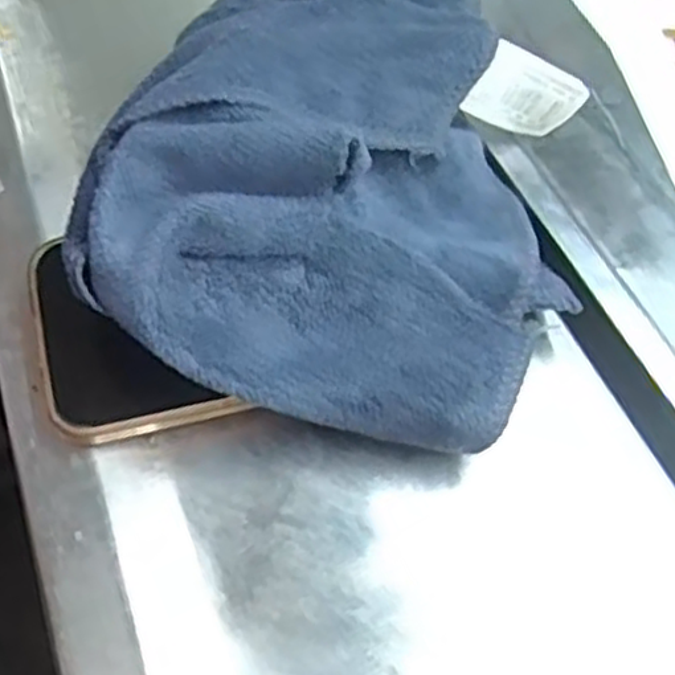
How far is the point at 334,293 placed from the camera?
27.0cm

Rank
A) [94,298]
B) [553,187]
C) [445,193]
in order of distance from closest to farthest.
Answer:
[94,298]
[445,193]
[553,187]

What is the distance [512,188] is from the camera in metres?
0.329

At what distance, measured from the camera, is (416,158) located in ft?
0.988

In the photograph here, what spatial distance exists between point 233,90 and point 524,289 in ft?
0.364

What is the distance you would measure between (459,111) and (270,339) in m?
0.116

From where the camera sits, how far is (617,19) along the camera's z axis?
0.397m

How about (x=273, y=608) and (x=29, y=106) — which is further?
(x=29, y=106)

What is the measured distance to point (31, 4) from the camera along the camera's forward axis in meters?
0.390

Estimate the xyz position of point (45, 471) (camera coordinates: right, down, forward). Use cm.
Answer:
(-9.1, 4.2, 28.0)

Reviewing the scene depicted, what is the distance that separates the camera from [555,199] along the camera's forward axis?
0.333 meters

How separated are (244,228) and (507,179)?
0.381 ft

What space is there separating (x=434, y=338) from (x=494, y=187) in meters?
0.077

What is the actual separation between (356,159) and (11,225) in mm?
143

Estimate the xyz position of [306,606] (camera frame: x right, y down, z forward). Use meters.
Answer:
(-0.009, 0.079, 0.269)

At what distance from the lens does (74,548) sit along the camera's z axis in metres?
0.268

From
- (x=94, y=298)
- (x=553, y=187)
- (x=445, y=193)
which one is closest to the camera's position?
(x=94, y=298)

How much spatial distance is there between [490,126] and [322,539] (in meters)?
0.162

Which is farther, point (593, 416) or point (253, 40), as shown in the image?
point (593, 416)

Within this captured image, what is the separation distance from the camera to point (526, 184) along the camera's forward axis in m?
0.331

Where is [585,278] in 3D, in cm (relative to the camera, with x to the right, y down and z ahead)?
(8.3, -2.0, 30.3)

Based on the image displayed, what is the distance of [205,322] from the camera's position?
0.867ft
